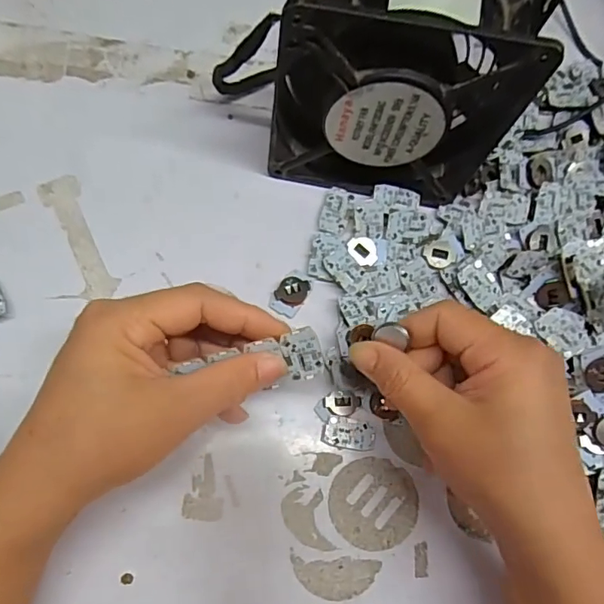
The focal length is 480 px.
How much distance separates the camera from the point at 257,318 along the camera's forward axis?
226 mm

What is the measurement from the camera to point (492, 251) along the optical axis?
324mm

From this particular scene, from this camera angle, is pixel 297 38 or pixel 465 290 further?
pixel 465 290

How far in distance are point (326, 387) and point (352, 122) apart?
0.145 meters

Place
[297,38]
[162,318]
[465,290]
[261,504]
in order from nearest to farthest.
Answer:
[162,318], [297,38], [261,504], [465,290]

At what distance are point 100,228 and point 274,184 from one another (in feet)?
0.371

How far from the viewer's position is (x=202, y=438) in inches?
10.79

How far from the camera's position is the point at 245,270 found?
312mm

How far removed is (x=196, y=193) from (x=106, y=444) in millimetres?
189

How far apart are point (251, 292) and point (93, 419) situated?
14.5 cm

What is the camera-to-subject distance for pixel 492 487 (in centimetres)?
20.7

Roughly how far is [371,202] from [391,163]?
0.091 ft

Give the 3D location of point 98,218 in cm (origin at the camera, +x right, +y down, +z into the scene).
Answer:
(-12.8, -4.9, 30.8)

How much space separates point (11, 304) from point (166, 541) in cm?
16.5

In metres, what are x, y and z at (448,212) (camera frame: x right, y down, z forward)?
(0.092, -0.053, 0.343)

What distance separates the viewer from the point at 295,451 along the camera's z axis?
27.9cm

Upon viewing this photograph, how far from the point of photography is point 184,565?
0.247 metres

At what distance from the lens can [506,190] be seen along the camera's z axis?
0.347 m

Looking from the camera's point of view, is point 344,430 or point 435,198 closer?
point 344,430

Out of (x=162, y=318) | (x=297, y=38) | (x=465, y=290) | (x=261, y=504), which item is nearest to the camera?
(x=162, y=318)

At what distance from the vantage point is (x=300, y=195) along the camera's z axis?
1.091 ft

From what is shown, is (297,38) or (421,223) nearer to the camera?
(297,38)

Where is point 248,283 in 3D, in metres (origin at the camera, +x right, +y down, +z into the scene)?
(-0.035, -0.008, 0.309)
